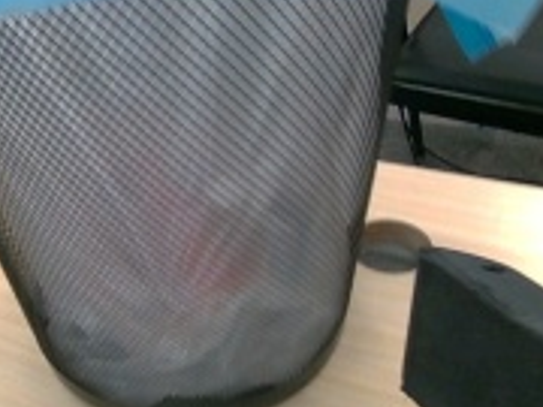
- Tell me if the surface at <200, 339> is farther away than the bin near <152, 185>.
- Yes.
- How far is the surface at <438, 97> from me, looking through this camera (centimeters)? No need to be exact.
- About 108 centimeters from the camera.
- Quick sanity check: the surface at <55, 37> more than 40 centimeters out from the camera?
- No.
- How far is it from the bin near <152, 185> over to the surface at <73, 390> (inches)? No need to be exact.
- 7 inches or so.
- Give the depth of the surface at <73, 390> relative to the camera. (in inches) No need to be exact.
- Approximately 14 inches.
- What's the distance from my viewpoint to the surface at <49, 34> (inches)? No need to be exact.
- Maybe 8 inches.
